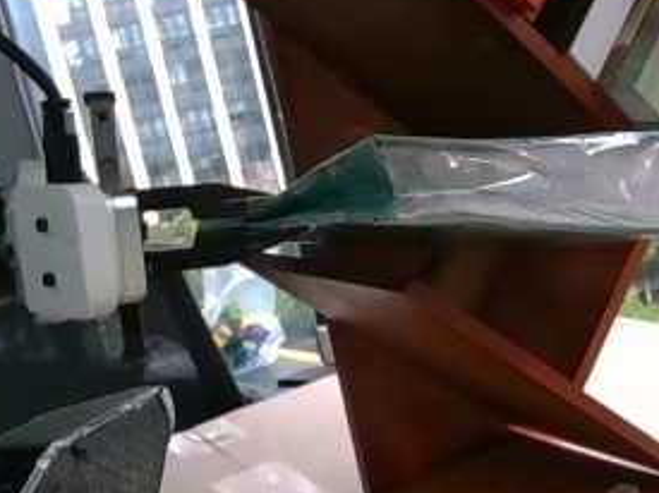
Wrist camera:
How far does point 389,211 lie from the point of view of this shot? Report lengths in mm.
283 millimetres
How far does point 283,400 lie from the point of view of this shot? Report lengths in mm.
788 millimetres
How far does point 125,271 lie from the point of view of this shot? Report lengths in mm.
348 millimetres
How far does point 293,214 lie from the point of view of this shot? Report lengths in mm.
357 millimetres
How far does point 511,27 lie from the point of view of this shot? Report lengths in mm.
355 millimetres
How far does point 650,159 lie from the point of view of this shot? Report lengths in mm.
301 millimetres
